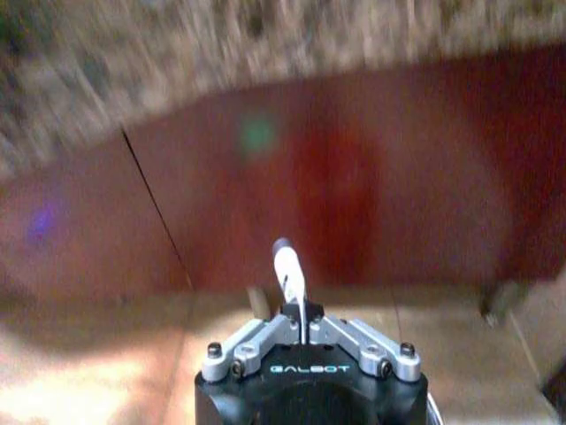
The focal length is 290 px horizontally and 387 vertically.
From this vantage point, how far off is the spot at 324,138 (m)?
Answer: 0.427 meters
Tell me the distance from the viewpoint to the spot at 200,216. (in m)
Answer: 0.532 meters
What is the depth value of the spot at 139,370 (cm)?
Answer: 82.1 centimeters
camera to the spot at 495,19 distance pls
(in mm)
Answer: 294 millimeters
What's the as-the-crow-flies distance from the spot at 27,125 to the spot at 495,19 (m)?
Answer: 0.526 meters
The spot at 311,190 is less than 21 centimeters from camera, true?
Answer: Nope
